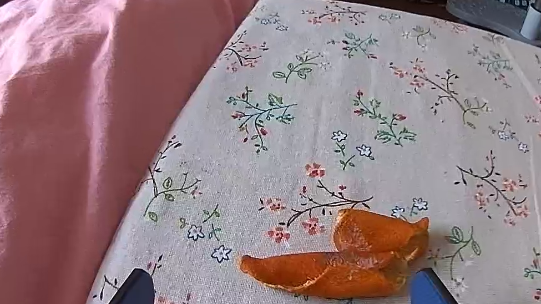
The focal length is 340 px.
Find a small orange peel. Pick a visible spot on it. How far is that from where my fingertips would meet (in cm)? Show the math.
Where the fingertips would meet: at (279, 268), depth ≈ 13.1 cm
Small orange peel: at (376, 248), depth ≈ 15.1 cm
Forward = object depth − fingertip depth = 15.1 − 13.1 = 2.0 cm
Right of the fingertips ≈ 4.4 cm
Down from the fingertips ≈ -0.3 cm
Distance = √(forward² + right² + down²) = √(2.0² + 4.4² + (-0.3)²) = 4.8 cm
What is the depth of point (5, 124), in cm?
15.9
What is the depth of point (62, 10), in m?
0.23
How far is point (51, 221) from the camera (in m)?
0.16
